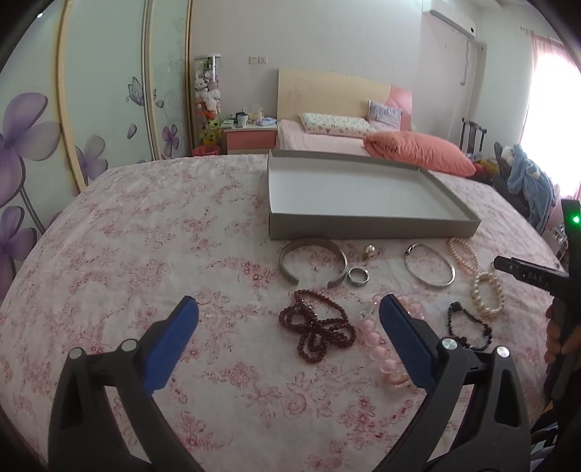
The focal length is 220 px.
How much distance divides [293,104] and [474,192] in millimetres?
1945

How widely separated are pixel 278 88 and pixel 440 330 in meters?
2.262

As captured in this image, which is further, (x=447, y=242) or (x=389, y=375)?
(x=447, y=242)

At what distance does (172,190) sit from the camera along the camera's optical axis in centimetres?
32.9

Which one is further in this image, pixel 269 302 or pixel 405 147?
pixel 405 147

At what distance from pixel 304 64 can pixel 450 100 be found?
6.522 feet

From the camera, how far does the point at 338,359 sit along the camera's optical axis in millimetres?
149

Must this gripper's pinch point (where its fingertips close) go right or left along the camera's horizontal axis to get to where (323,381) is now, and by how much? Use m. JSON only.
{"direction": "right", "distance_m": 0.025}

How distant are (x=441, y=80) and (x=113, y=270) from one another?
3.293 m

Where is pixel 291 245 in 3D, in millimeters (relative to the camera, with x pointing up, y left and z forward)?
(-9, -2, 237)

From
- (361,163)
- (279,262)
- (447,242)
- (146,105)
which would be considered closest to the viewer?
(279,262)

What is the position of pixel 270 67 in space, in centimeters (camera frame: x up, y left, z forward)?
(165.6, 18.6, 171.8)

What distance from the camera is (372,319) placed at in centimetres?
17.2

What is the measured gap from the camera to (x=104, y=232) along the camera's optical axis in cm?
23.7

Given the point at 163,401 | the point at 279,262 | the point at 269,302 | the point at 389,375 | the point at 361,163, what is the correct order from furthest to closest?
the point at 361,163
the point at 279,262
the point at 269,302
the point at 389,375
the point at 163,401

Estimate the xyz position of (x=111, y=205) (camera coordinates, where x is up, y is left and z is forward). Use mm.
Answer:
(54, 306, 290)

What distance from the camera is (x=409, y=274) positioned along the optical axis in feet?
0.719

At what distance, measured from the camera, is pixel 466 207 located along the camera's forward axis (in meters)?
0.293

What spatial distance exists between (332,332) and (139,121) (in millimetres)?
1547

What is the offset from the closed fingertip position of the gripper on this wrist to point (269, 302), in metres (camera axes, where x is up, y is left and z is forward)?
(-0.022, 0.017, 0.056)

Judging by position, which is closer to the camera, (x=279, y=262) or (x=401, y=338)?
(x=401, y=338)

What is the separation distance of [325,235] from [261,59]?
2.245 metres

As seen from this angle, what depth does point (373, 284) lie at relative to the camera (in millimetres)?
209

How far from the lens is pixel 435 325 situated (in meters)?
0.168

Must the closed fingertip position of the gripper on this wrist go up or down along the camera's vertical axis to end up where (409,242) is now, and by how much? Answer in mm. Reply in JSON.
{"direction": "up", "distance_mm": 27}

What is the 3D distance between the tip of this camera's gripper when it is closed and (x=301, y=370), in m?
0.064

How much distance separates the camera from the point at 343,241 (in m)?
0.255
